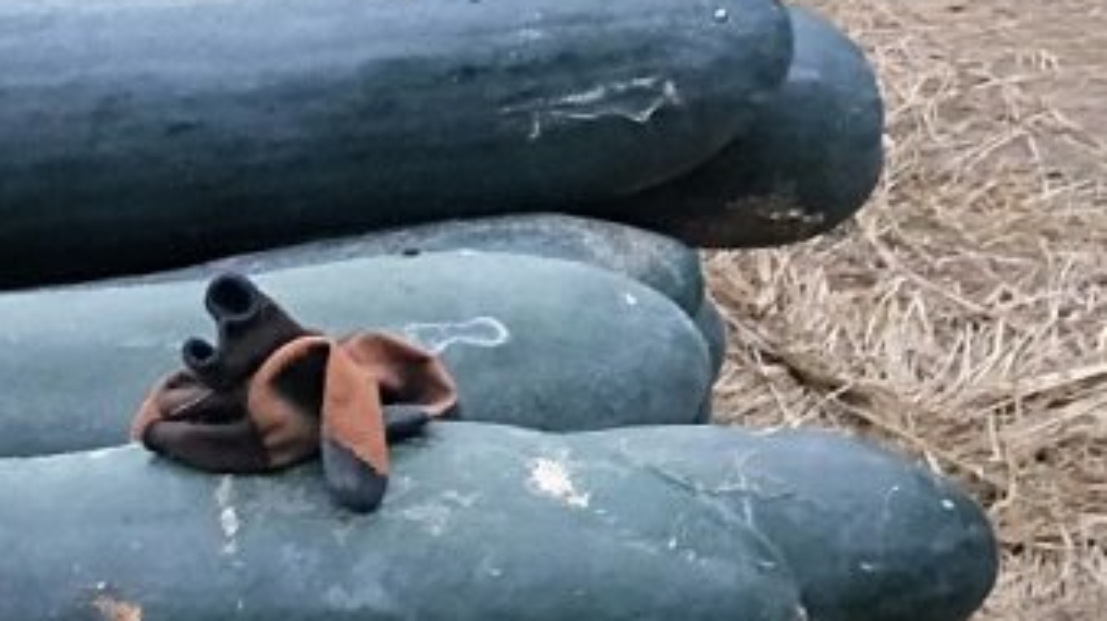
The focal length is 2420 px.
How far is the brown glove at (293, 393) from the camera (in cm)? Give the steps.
Opposite edges: (205, 313), (457, 407)
Real span ~ 16.9 cm
Apparent span = sqrt((457 - 205)**2 + (407 - 313)**2) = 269 px
Distance from the camera = focal length * real span / apparent span = 2420 * 16.9 / 269 = 152.0 cm
